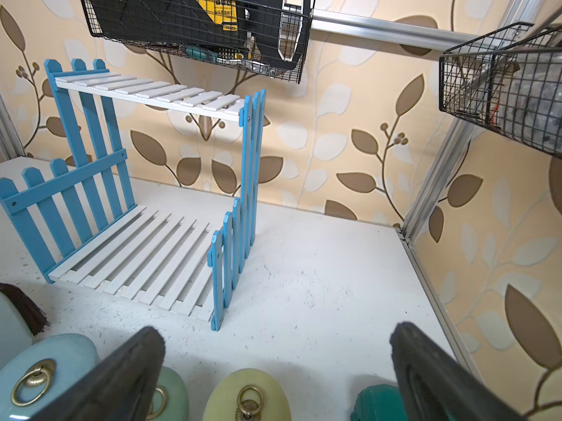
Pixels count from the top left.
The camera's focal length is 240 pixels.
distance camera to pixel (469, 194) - 49.9 cm
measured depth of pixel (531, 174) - 38.0 cm
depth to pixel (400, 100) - 53.5 cm
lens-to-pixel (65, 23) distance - 51.2 cm
